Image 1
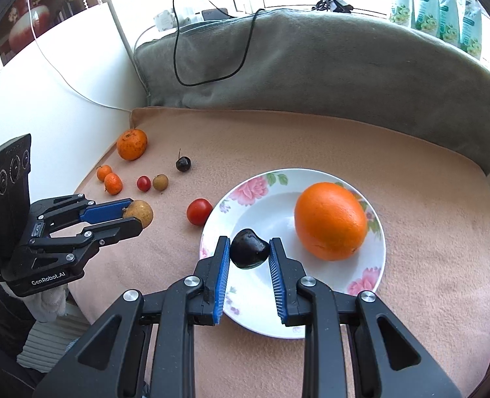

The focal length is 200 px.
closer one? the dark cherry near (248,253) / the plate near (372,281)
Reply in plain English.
Of the dark cherry near (248,253) and the plate near (372,281), the shallower in depth is the dark cherry.
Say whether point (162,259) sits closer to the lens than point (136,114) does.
yes
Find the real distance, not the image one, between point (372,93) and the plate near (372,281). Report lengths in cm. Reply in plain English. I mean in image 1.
The estimated distance from the plate near (372,281) to point (372,93) is 25.4cm.
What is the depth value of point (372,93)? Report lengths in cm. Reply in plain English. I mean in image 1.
The range from the camera to point (372,93) is 22.3cm.
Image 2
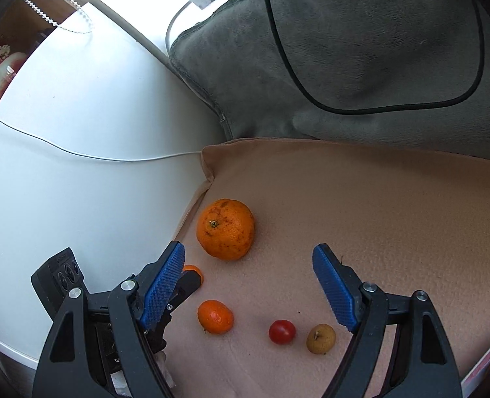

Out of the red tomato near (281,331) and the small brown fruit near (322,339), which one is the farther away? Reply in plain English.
Between the red tomato near (281,331) and the small brown fruit near (322,339), the greater distance from the camera belongs to the red tomato.
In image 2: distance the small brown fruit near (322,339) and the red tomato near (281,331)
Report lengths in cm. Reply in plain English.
The Euclidean distance from the small brown fruit near (322,339) to the red tomato near (281,331) measures 3.8cm.
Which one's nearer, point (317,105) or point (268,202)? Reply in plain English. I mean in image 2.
Of point (317,105) and point (268,202), the shallower in depth is point (317,105).
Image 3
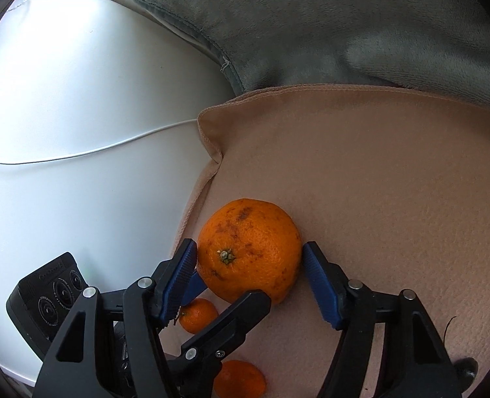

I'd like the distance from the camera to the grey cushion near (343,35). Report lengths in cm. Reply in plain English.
The distance between the lens and the grey cushion near (343,35) is 8.7cm.
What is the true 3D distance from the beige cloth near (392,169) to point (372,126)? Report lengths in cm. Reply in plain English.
The distance of the beige cloth near (392,169) from point (372,126) is about 3.2cm.
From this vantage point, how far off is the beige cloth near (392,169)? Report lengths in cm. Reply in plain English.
From where the picture was taken, the beige cloth near (392,169) is about 9.5cm away.
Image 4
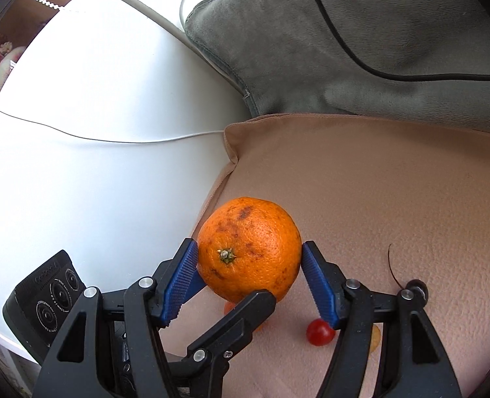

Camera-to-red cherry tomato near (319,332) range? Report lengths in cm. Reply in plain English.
Relative to the camera, the red cherry tomato near (319,332) sits at a depth of 12.4cm.
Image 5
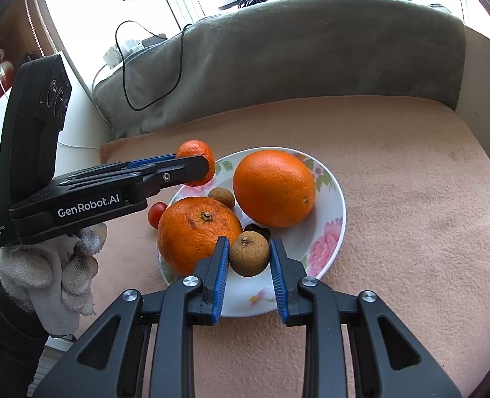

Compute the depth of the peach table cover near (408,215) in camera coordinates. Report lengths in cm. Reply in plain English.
The camera depth at the peach table cover near (408,215) is 14.2cm.
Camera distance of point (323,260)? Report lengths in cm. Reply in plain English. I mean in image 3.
Point (323,260) appears at a camera distance of 9.3cm.
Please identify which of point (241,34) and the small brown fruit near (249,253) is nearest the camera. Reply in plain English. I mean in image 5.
Of the small brown fruit near (249,253) and point (241,34), the one nearer the lens is the small brown fruit near (249,253).
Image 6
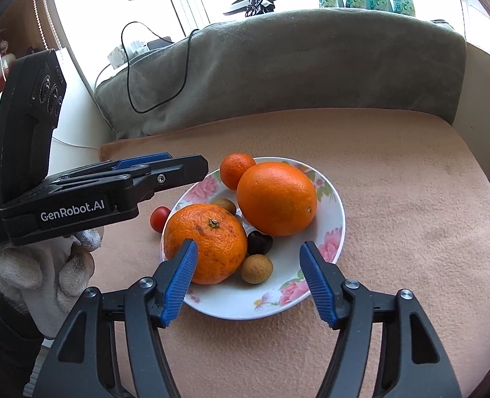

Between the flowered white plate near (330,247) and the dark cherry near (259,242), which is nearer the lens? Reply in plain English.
For the dark cherry near (259,242) versus the flowered white plate near (330,247), closer to the camera is the flowered white plate.
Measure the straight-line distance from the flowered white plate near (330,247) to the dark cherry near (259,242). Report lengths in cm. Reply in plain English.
The vector from the flowered white plate near (330,247) to the dark cherry near (259,242) has a length of 6.1cm.
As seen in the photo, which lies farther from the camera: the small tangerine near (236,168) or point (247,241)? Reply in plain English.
Seen from the camera, of the small tangerine near (236,168) and point (247,241) the further one is the small tangerine near (236,168).
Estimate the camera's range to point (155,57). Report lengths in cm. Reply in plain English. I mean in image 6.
In camera coordinates, point (155,57) has a depth of 27.8cm.
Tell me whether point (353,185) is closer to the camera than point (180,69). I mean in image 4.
yes
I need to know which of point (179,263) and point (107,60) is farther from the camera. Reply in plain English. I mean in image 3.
Of point (179,263) and point (107,60), the camera is farther from point (107,60).
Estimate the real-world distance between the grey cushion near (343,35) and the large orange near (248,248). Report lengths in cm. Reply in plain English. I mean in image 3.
The segment joining the grey cushion near (343,35) and the large orange near (248,248) has a length of 14.8cm.
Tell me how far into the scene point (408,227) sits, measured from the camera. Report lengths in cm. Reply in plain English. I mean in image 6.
Relative to the camera, point (408,227) sits at a depth of 15.0cm.
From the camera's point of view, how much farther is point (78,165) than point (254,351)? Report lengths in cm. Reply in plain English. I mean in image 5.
Behind point (254,351), at a greater camera distance, sits point (78,165), by 27.4cm.
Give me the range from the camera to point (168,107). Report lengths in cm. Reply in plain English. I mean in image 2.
The distance between the lens and point (168,107) is 26.7cm.
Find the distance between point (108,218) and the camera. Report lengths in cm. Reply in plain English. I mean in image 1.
Point (108,218) is at a depth of 16.2cm.
